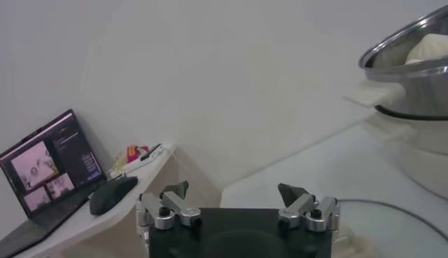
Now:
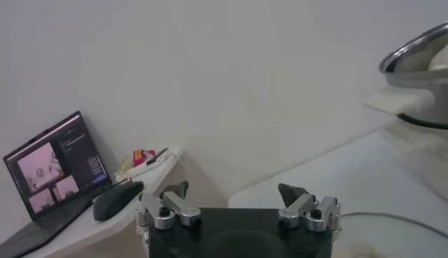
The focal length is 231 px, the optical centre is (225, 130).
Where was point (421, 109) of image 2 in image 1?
[394, 101]
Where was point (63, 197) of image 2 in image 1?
[58, 194]
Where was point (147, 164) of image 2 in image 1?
[141, 160]
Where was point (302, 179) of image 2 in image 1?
[292, 170]
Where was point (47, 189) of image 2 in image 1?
[42, 187]
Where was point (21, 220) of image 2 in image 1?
[17, 218]
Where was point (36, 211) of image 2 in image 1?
[31, 209]
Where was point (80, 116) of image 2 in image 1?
[72, 114]
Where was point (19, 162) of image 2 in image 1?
[12, 161]
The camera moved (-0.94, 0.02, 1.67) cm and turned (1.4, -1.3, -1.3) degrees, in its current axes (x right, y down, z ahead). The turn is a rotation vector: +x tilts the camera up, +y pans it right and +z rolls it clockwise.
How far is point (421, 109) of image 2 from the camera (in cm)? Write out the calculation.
Same point in image 1: (394, 101)
Lens distortion: small
With the camera's turn undone = (394, 101) rotated by (-1.4, 1.3, 1.3) degrees = (402, 110)
Disparity in x = 402 - 421 = -19 px
Pixels from centre = 402 - 225 = 177 px
Depth = (focal length × move right - pixels from centre × move ahead) / disparity = (231 × (-0.94) - 177 × 1.67) / (-19) = (-217.14 - 295.59) / (-19) = -512.73 / (-19) = 27.0 cm
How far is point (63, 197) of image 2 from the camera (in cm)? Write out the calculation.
Same point in image 1: (58, 194)
Lens distortion: small
With the camera's turn undone = (58, 194) rotated by (-1.4, 1.3, 1.3) degrees = (63, 195)
Disparity in y = 195 - 197 = -2 px, too small to triangulate
Estimated depth ≈ 74.2 cm
